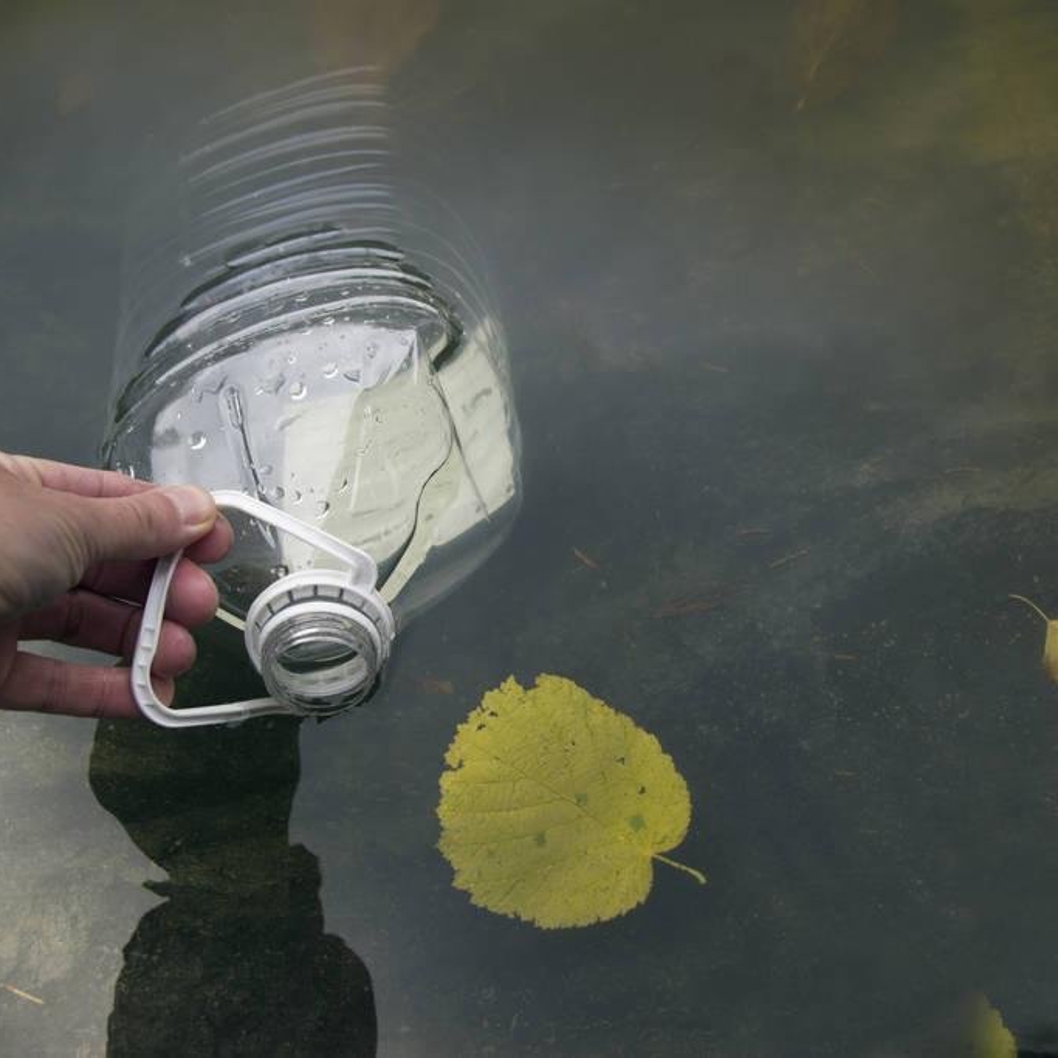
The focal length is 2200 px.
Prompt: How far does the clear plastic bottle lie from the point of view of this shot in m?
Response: 0.939 meters or so.

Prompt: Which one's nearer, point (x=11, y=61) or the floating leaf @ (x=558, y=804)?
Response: Going with the floating leaf @ (x=558, y=804).

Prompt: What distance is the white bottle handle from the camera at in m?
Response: Roughly 0.799 meters.

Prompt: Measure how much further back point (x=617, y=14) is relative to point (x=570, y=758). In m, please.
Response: The gap is 0.164 meters.

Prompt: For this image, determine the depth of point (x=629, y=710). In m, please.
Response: Roughly 0.856 meters.

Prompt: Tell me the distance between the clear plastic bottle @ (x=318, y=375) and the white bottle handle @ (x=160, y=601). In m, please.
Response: 0.171 meters or so.

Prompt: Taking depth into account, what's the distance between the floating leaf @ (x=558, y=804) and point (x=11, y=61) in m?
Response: 0.446 meters

